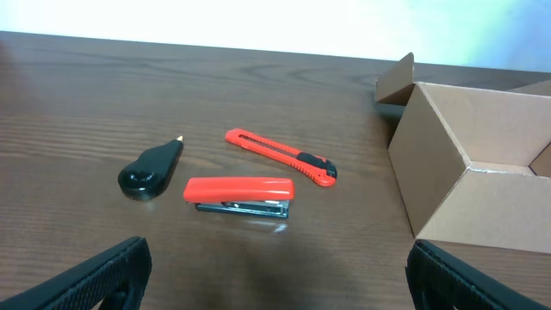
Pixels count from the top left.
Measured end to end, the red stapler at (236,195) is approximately 3.9 inches.
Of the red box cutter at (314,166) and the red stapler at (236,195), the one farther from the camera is the red box cutter.
